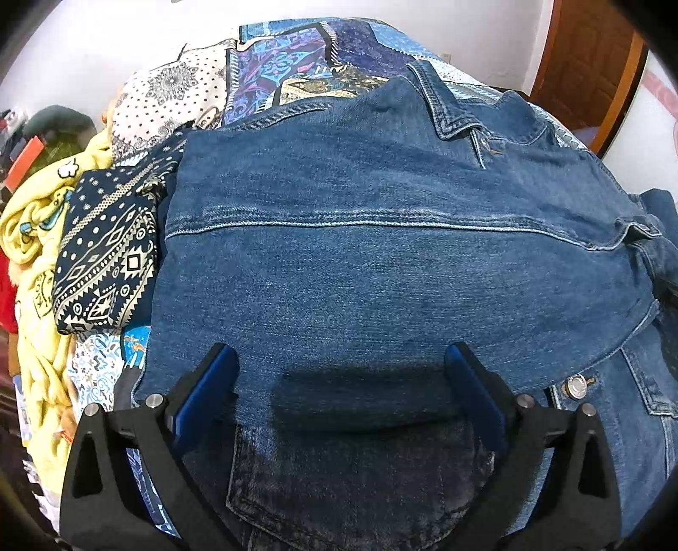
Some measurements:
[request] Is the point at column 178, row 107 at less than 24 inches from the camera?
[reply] yep
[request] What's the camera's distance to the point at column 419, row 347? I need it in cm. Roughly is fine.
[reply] about 10 centimeters
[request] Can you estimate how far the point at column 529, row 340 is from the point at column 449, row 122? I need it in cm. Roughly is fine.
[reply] about 18 centimeters
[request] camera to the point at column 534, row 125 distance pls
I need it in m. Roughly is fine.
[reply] about 0.19 meters
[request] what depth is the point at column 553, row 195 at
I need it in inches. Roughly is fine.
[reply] about 7 inches
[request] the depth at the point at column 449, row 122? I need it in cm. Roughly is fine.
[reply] about 18 centimeters
